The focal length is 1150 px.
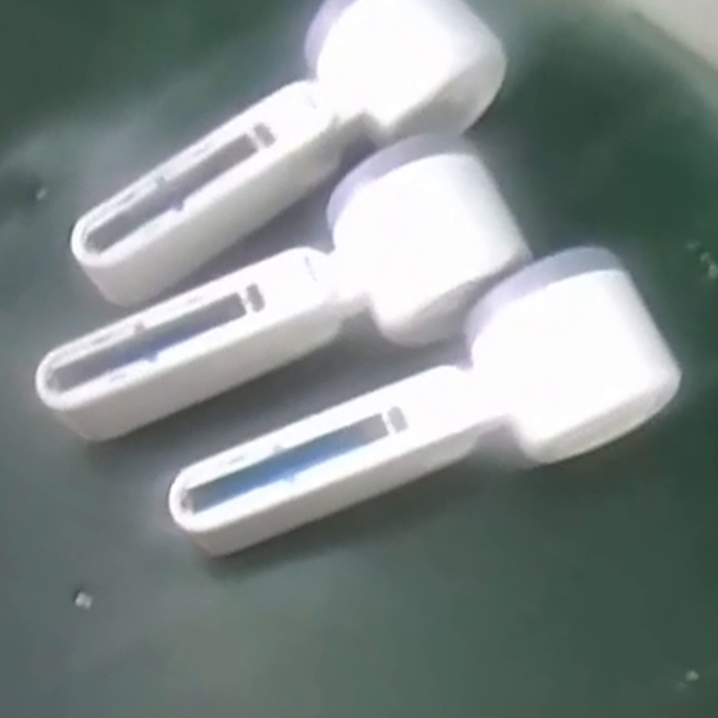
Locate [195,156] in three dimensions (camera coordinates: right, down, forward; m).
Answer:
(-0.056, -0.069, 0.403)

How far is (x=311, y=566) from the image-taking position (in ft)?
1.278

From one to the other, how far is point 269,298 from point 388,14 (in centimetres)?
11.2

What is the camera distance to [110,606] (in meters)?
0.389

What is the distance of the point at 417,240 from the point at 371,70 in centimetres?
7.0

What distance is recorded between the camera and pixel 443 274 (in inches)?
15.05

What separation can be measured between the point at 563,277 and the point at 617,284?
1.8cm

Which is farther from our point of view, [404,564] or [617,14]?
[617,14]

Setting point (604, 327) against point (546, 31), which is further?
point (546, 31)

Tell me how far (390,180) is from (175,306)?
0.082m

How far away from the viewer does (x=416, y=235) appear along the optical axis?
0.383 metres

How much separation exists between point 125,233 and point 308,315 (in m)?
0.068

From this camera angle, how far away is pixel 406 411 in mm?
365

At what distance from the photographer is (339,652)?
38.0 centimetres

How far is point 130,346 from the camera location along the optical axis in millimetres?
381

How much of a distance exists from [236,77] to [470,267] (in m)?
0.159

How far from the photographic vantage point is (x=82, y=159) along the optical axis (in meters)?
0.454

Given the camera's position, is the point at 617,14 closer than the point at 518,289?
No

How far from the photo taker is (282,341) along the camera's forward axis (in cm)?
39.2

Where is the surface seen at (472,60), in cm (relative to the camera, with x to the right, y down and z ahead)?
(4.1, -10.7, 42.0)

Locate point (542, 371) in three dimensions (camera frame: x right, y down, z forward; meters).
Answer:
(0.060, 0.004, 0.376)
